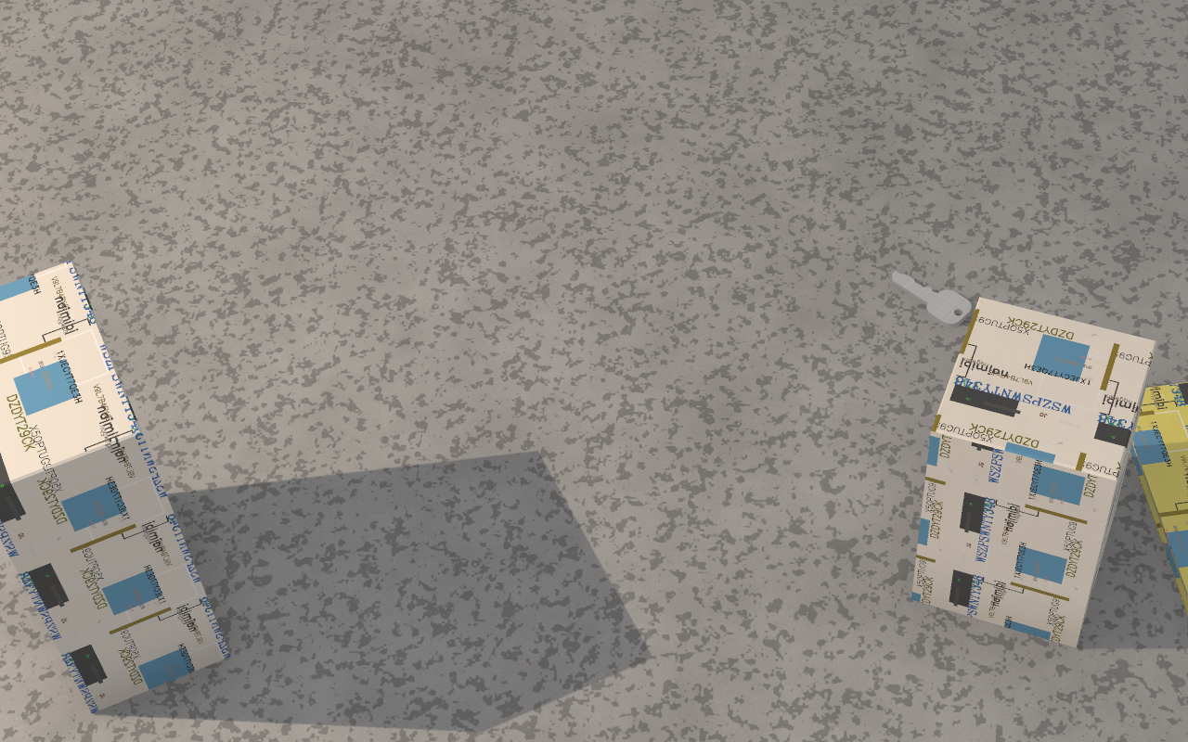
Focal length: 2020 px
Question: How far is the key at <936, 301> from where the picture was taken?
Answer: Somewhere near 964 millimetres.

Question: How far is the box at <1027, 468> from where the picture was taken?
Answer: Somewhere near 765 millimetres.

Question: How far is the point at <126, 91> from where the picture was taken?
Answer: Somewhere near 1095 millimetres.

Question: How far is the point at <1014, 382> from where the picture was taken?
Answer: Somewhere near 781 millimetres.

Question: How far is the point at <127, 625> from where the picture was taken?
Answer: Somewhere near 821 millimetres.

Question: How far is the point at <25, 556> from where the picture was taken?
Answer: Somewhere near 763 millimetres.

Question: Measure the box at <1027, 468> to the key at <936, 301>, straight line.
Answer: Around 210 millimetres, point to point.

